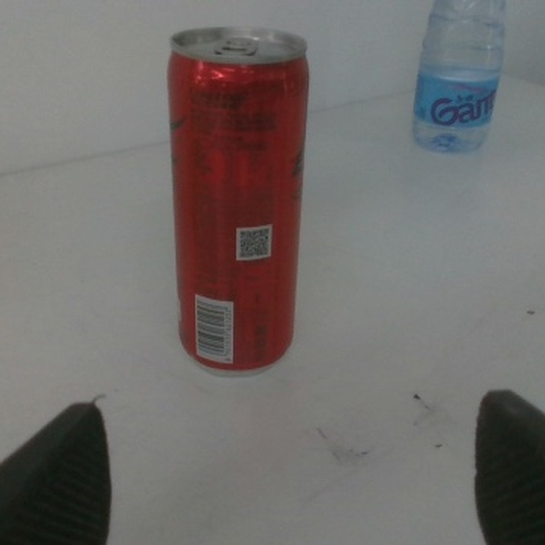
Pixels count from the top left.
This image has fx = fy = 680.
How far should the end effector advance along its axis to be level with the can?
The can lies ahead of the gripper tips, along the gripper axis, by 17.0 centimetres.

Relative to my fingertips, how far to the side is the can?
I need to move sideways to line up with the can, and the move is 1.7 centimetres left.

